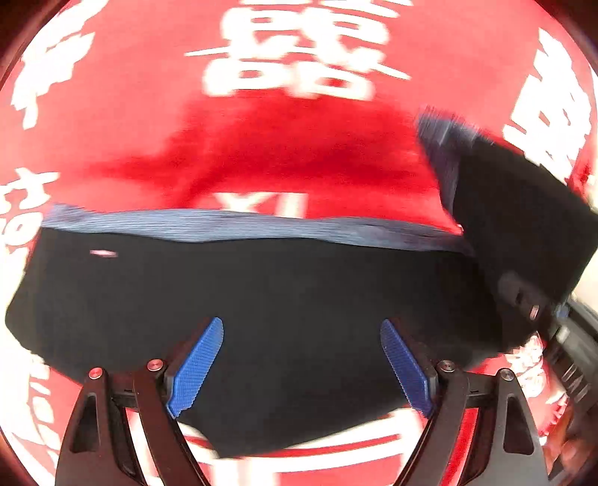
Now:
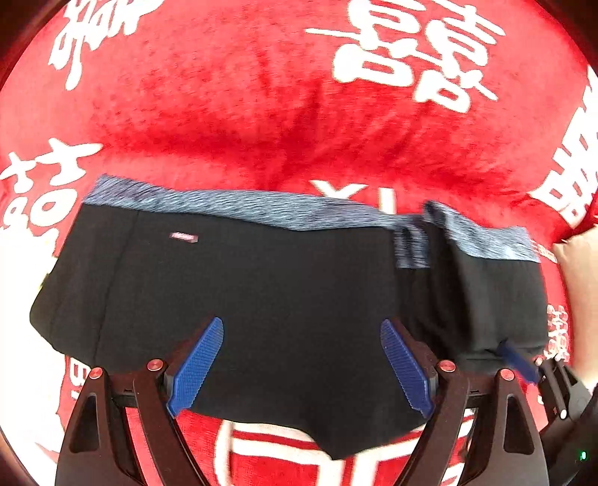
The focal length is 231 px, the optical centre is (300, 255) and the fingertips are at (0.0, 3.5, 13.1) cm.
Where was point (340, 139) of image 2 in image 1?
[231, 151]
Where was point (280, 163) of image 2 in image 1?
[186, 181]
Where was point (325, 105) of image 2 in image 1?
[209, 122]
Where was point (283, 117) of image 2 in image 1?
[175, 139]
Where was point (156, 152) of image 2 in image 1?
[91, 179]
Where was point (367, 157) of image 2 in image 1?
[264, 165]
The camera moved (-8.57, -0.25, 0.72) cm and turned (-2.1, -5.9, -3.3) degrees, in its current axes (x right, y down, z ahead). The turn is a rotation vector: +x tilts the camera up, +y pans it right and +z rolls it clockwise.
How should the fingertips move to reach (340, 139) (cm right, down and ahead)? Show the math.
Match in image 1: (231, 151)
Lens distortion: too large to triangulate
Depth ≈ 22.3 cm
Right of the camera ≈ 4.2 cm
Down from the camera ≈ -12.4 cm
From the fingertips = (right, down, depth) − fingertips = (4.2, -12.4, 22.3) − (0.0, 3.5, 13.1) = (4.2, -15.9, 9.2) cm
Between the fingers? no
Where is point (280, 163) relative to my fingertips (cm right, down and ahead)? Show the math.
Match in image 1: (186, 181)
Lens distortion: too large to triangulate
Depth ≈ 26.0 cm
Right of the camera ≈ -2.4 cm
Down from the camera ≈ -10.9 cm
From the fingertips = (right, down, depth) − fingertips = (-2.4, -10.9, 26.0) − (0.0, 3.5, 13.1) = (-2.4, -14.4, 12.9) cm
Between the fingers? no
